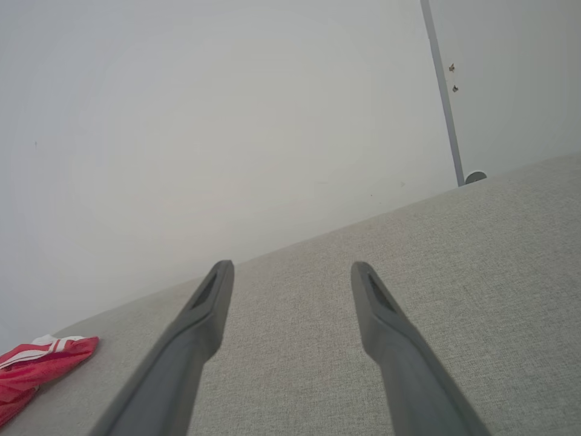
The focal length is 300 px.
Query: Measure the garment at pixel (5, 381) to the point at (190, 221), straight line. Report lengths in millimeters.
Result: ~389 mm
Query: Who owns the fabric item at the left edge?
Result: Can't tell from the photo.
Query: How far away from the viewer does the point at (29, 247) sit in millimeters?
Result: ~690 mm
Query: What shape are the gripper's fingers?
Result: They are long and narrow, tapering toward rounded tips.
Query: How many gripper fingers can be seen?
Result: Two gripper fingers.
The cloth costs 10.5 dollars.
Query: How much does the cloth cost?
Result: The cloth costs 10.5 dollars.
